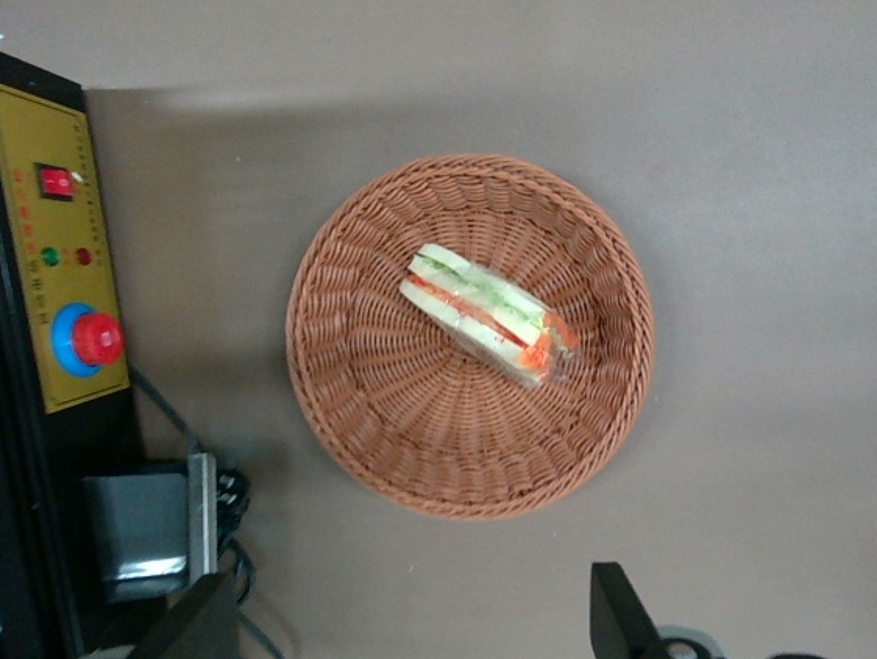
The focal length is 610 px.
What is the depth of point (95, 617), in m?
0.488
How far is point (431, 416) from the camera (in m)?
0.538
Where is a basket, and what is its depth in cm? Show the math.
Location: (422, 420)
Opposite edges: (289, 352), (652, 322)
Size in the image = sqrt((652 - 289)^2 + (352 - 322)^2) = 364 px
Physical size ≈ 29.3 cm
Depth = focal length * physical size / size in the image = 610 * 29.3 / 364 = 49.1 cm
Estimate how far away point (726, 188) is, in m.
0.514
